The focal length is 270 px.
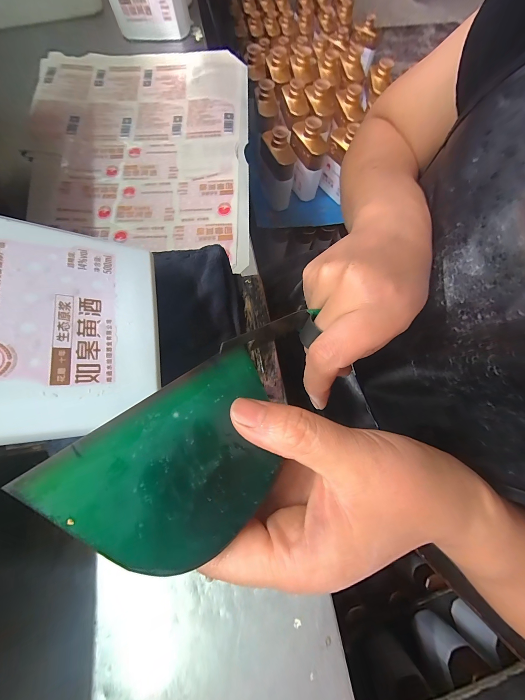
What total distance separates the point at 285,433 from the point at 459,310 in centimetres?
13.9

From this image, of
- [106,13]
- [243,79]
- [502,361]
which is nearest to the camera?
[502,361]

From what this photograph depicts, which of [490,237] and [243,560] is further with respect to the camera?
[490,237]

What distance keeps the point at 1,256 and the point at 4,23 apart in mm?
684

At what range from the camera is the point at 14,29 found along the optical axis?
0.47 metres

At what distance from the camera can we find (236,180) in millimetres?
358

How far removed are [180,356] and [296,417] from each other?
0.12 meters

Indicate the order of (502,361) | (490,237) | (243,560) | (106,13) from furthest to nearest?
(106,13) → (490,237) → (502,361) → (243,560)

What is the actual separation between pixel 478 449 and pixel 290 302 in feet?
0.97

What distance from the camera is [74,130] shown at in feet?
1.27

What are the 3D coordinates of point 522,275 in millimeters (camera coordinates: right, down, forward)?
(138, -39, 145)

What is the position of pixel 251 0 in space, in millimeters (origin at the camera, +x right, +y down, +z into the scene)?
(-49, -1512, 1182)

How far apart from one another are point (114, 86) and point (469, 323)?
0.58 m

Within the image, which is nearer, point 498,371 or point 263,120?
point 498,371

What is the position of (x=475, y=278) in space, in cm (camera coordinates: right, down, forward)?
(12.6, -4.2, 16.1)

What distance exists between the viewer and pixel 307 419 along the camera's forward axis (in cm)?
10.8

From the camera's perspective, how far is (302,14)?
3.684 feet

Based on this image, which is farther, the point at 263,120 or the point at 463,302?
the point at 263,120

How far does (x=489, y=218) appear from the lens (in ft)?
0.51

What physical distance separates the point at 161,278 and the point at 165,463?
0.454 feet

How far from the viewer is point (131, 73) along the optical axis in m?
0.43

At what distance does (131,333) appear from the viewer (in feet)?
0.48

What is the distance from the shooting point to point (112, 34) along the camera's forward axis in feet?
1.69
